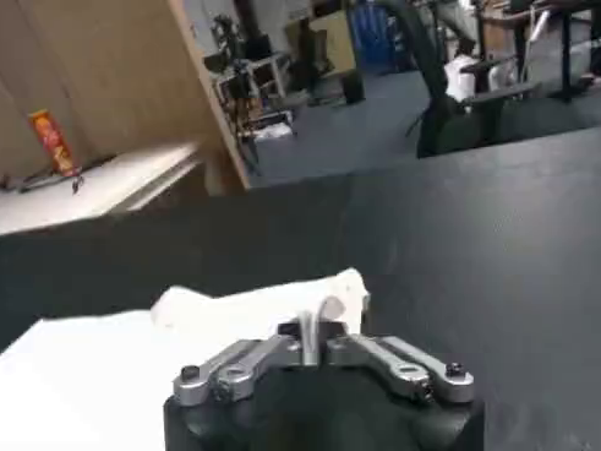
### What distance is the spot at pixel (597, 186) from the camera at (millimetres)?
346 mm

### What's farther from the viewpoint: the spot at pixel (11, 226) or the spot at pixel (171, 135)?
The spot at pixel (171, 135)

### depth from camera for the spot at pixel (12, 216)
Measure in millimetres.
989 mm

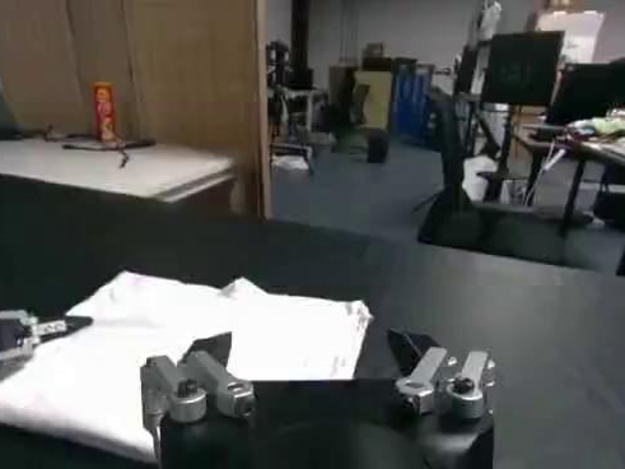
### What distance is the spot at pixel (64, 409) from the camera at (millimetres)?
293 mm

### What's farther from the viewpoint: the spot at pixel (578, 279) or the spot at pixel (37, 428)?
The spot at pixel (578, 279)

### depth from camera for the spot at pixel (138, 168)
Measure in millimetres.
1160 mm

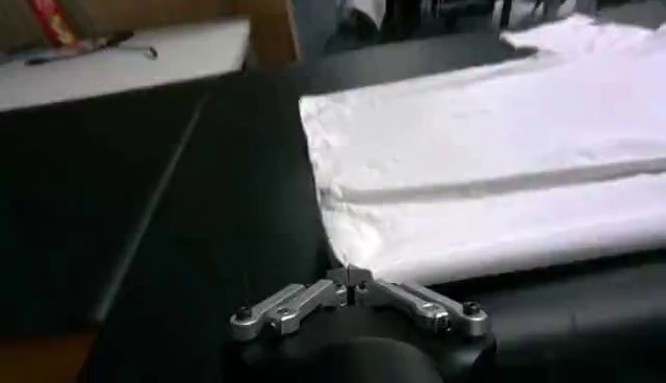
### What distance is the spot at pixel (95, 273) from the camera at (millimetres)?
299 mm

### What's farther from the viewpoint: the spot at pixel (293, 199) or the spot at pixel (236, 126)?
The spot at pixel (236, 126)

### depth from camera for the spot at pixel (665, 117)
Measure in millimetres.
342 mm

